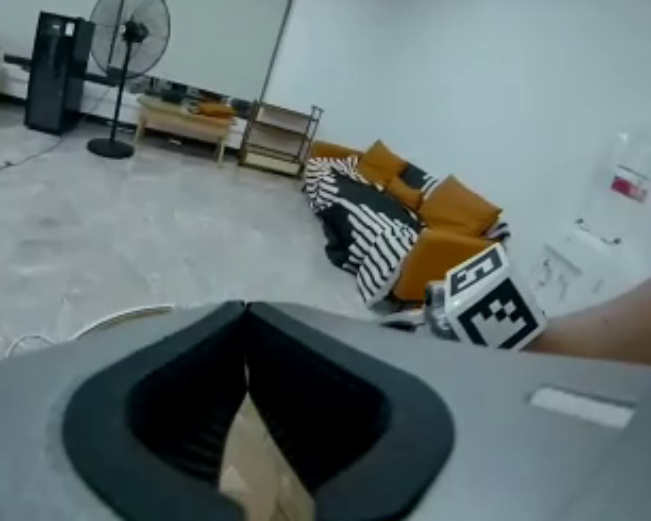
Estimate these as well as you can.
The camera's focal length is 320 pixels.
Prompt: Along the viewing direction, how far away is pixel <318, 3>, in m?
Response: It's 2.732 meters away.

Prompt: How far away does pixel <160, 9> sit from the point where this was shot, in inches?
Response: I'd estimate 67.8 inches.

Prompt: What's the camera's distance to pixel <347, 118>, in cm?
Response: The depth is 356.7 centimeters.

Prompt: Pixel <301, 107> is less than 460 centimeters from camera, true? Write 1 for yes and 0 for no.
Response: 1

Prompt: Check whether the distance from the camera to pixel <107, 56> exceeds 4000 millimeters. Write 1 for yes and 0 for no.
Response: 0

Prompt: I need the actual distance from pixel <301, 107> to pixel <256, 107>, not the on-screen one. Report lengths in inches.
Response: 20.7 inches or so.

